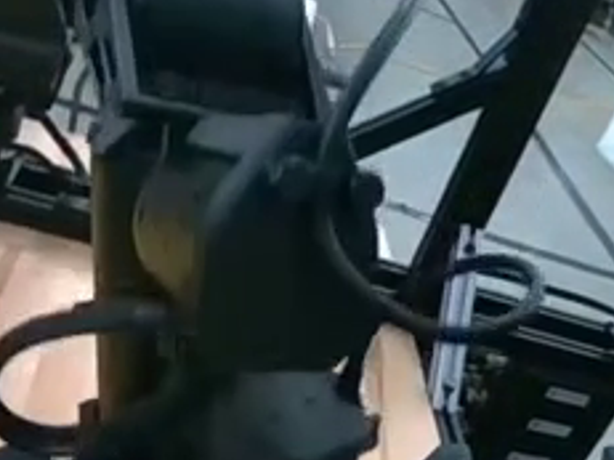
### quick check: the point at (139,198) or the point at (495,49) closer to cam?
The point at (139,198)

### How far is it from the point at (245,134) over to the point at (150,224)? Answer in m.
About 0.044 m

### When you look at this photo, can you tell me which of the two, the point at (245,134) or the point at (514,128), is positioned farther away from the camera that took it?
The point at (514,128)

### How far into the scene is the point at (368,240), counting from the camera? Answer in m.
About 0.272 m

### how far away is the point at (591,243) from the camera in this shot
Answer in m.
About 3.127 m

### Distance, the point at (368,240) to the point at (514,128)? Answer in m.
About 0.415 m

### Work out how far the point at (150,224) is from the camera's viewpoint. Answer in m.
About 0.283 m

### what's the real distance the point at (495,49) to the point at (139,198)
Answer in m.
About 0.417 m

